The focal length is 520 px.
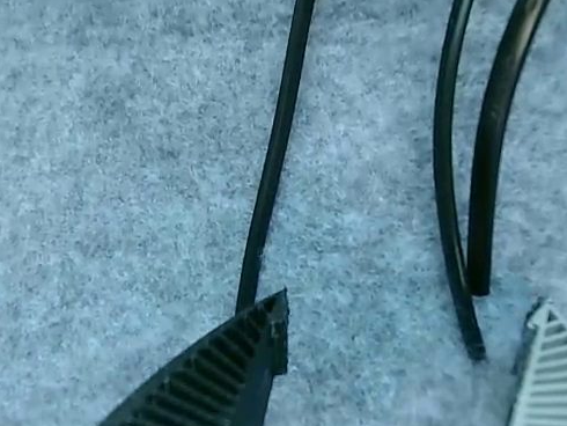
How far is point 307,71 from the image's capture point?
5.53 inches

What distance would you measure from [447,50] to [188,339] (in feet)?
0.329

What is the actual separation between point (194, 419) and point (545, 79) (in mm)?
104

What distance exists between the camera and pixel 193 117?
0.152m

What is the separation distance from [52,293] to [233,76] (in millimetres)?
87

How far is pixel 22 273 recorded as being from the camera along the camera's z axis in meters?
0.172

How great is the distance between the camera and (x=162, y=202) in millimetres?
154

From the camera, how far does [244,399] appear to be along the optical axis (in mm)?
100

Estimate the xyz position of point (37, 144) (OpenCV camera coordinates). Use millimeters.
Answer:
(-79, -22, 173)

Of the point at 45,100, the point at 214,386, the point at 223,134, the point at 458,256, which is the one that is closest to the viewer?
the point at 214,386

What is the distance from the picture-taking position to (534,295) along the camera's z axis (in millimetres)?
117

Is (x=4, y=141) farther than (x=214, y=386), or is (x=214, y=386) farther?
(x=4, y=141)

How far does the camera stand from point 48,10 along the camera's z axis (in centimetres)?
17.5

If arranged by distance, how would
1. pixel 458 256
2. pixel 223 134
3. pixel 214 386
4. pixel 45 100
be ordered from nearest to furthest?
pixel 214 386
pixel 458 256
pixel 223 134
pixel 45 100

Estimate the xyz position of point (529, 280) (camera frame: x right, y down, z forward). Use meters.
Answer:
(0.057, 0.016, 0.118)

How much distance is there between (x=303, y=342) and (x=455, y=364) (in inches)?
1.51

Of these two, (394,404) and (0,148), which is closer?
(394,404)

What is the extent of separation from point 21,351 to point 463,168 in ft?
0.476

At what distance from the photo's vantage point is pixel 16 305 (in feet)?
0.565

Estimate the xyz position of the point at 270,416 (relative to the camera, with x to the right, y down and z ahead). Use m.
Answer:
(-0.004, 0.054, 0.137)

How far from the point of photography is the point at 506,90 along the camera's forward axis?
0.316 feet

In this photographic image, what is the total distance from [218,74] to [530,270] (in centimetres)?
9.7
